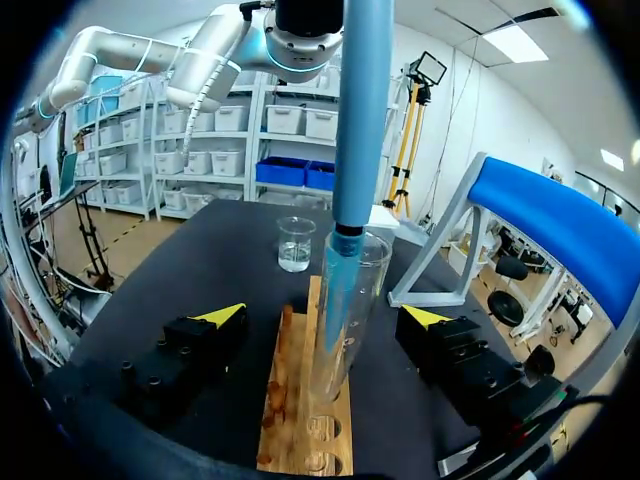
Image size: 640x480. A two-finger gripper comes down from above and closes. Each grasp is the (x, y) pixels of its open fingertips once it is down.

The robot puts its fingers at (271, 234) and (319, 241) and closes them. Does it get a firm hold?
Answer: Yes

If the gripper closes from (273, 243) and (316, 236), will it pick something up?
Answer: Yes

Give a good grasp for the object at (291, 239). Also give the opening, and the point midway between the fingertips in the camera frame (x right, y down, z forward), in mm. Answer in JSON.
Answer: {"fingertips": [[270, 237], [319, 241]], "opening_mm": 87, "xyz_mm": [-52, 10, 372]}

